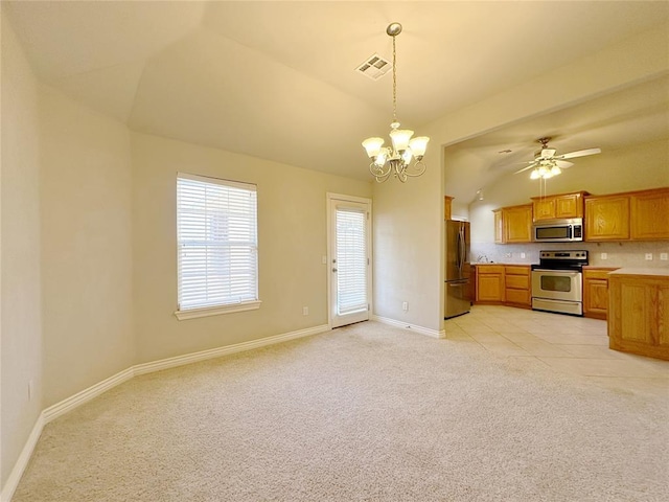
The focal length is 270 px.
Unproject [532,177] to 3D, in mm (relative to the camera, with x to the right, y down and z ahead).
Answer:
(3320, -1235, 4531)

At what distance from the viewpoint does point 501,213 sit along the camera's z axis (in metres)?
6.45

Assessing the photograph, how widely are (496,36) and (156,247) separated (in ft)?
12.5

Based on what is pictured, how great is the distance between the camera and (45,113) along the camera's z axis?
7.01 feet

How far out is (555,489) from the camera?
1.44 meters

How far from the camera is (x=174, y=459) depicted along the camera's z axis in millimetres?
1674

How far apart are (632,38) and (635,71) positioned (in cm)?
28

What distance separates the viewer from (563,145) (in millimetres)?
4742

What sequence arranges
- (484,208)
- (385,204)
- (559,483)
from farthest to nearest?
(484,208), (385,204), (559,483)

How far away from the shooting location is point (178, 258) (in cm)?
305

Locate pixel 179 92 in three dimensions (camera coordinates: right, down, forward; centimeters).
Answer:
(-150, -153, 262)

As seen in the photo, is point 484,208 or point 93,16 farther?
point 484,208

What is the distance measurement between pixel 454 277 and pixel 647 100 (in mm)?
3369

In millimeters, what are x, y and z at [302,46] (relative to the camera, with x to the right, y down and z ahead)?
(-287, -1838, 2432)

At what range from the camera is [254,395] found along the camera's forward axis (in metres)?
2.42

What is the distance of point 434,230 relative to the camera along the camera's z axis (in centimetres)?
393

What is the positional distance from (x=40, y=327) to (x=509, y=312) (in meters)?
6.93

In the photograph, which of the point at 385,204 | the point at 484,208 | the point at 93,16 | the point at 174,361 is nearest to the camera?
the point at 93,16

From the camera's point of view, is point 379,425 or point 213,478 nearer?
point 213,478

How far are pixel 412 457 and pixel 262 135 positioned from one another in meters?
3.49

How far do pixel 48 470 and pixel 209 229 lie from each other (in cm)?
230

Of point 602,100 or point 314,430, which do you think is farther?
point 602,100

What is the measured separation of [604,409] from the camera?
2.15 metres
